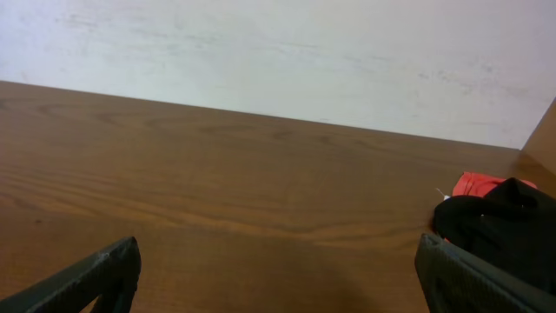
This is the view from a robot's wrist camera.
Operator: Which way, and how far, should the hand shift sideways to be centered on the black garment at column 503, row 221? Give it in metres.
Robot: 0.268 metres right
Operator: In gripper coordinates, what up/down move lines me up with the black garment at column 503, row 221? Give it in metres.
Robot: 0.137 metres down
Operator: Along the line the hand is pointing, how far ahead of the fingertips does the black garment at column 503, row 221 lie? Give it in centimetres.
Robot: 19.8 centimetres
